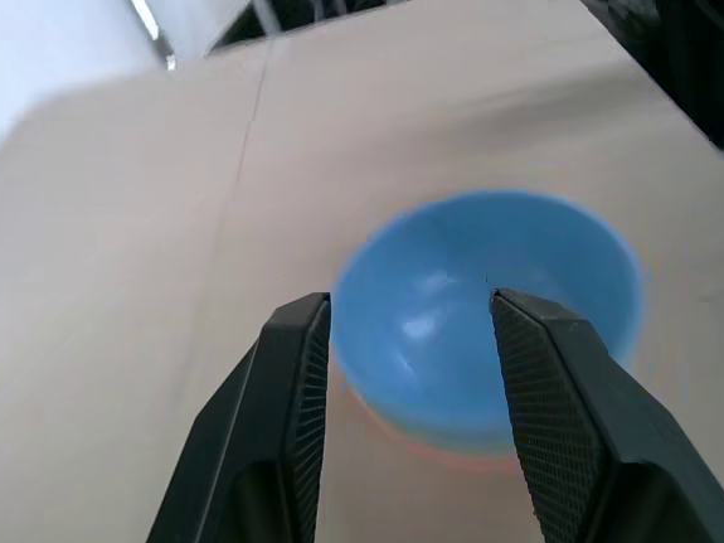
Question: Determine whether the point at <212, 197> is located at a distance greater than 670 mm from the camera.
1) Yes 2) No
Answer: 2

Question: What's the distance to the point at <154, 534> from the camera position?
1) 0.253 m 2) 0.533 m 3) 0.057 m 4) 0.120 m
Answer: 3

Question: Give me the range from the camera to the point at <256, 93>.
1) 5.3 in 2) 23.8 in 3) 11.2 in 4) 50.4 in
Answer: 2

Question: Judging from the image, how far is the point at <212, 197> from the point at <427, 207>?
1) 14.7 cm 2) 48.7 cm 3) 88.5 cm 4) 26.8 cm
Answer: 4

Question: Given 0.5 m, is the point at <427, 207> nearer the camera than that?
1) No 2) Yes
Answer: 2

